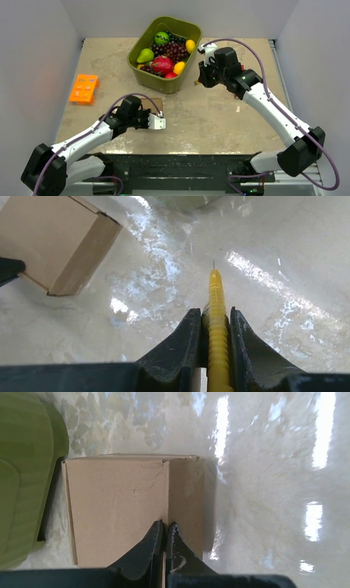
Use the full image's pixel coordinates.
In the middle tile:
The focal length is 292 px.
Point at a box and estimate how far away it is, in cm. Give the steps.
Position in the image: (46, 232)
Opposite edges: (25, 275), (77, 196)
Span in the image = sqrt((77 - 25)**2 + (275 - 196)**2) = 95 px
Real span ~ 10.7 cm
Distance = focal length * real span / span in the image = 292 * 10.7 / 95 = 32.9 cm
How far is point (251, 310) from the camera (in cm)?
37.0
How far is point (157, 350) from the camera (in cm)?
9.5
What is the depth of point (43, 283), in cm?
32.3
